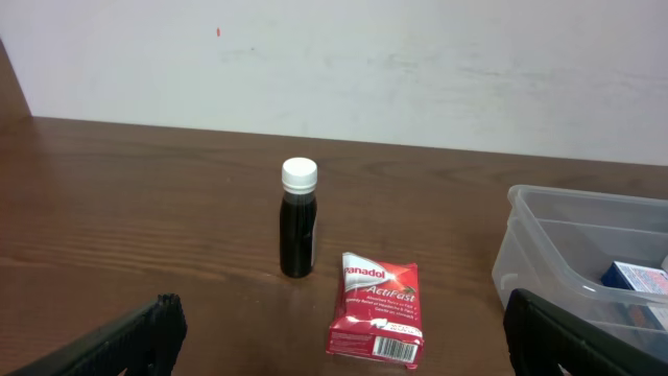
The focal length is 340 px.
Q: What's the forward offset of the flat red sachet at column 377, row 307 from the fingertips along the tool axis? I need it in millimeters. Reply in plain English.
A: The remaining forward travel before the fingers are even with the flat red sachet at column 377, row 307 is 122 millimeters.
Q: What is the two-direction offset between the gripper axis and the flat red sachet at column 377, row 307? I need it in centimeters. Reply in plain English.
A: Aligning the claw with the flat red sachet at column 377, row 307 in the gripper's frame takes 3.2 centimeters to the right and 12.3 centimeters down.
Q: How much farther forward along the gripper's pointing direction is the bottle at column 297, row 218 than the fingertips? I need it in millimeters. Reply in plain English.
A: Moving straight along its axis, the tool tip reaches the level of the bottle at column 297, row 218 after 180 millimeters.
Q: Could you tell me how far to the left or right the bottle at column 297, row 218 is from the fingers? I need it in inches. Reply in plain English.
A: The lateral move that lines the hand up with the bottle at column 297, row 218 is 1.3 inches to the left.
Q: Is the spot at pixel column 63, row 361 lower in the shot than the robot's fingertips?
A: Yes.
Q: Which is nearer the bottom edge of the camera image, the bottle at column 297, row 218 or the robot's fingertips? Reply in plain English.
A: The robot's fingertips are nearer the bottom of the camera image than the bottle at column 297, row 218.
